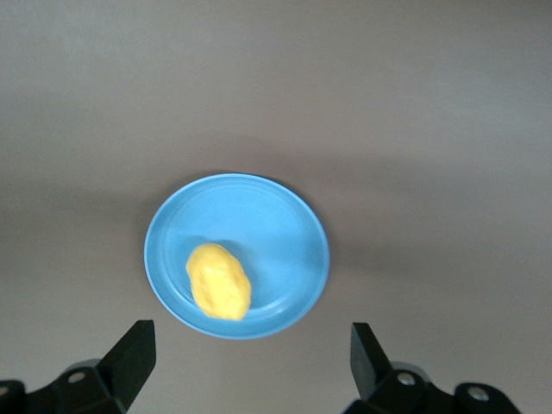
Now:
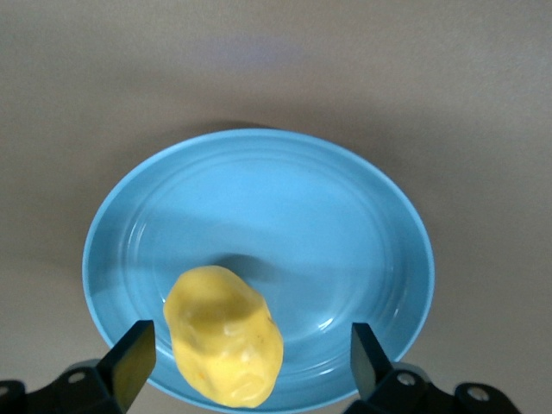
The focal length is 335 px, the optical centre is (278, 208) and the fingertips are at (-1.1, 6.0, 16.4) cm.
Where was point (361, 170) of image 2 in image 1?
[287, 195]
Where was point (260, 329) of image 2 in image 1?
[236, 274]
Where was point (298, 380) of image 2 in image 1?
[266, 317]
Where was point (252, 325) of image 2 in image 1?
[232, 270]
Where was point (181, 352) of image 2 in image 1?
[196, 287]
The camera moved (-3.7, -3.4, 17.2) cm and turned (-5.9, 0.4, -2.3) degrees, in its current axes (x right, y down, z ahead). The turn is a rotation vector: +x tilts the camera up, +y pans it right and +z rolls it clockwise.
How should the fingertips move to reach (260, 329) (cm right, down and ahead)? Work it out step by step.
Match in image 1: (236, 274)
Lens distortion: small
Without the rotation = (236, 274) rotated by (5.9, -0.4, 2.3) degrees = (232, 237)
Shift in y = 237 - 329 = -92 px
Pixels from centre = 237 - 208 = 29 px
Depth = (focal length × move down - pixels from centre × move ahead) / shift = (335 × (-3.4) - 29 × 17.2) / (-92) = (-1139 - 498.8) / (-92) = -1637.8 / (-92) = 17.8 cm
Right of the camera = (x - centre x) × depth / focal length = (260 - 278) × 17.8 / 335 = -1.0 cm
Down from the camera = (y - centre y) × depth / focal length = (329 - 208) × 17.8 / 335 = 6.4 cm
Offset = (right, down, depth) - fingertips = (-1.0, 6.4, 17.8) - (-1.1, 6.0, 16.4) = (0.1, 0.4, 1.4) cm
Is that point where the fingertips would close? maybe
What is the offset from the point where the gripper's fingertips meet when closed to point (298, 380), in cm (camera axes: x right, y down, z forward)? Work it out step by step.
Match in image 1: (266, 317)
Lens distortion: small
Without the rotation = (266, 317) rotated by (5.9, -0.4, 2.3) degrees = (260, 279)
Shift in y = 279 - 380 = -101 px
Pixels from centre = 279 - 208 = 71 px
Depth = (focal length × move down - pixels from centre × move ahead) / shift = (335 × (-3.4) - 71 × 17.2) / (-101) = (-1139 - 1221.2) / (-101) = -2360.2 / (-101) = 23.4 cm
Right of the camera ≈ 1.5 cm
Down from the camera ≈ 12.2 cm
Offset = (right, down, depth) - fingertips = (1.5, 12.2, 23.4) - (-1.1, 6.0, 16.4) = (2.6, 6.2, 7.0) cm
Is that point where the fingertips would close? no
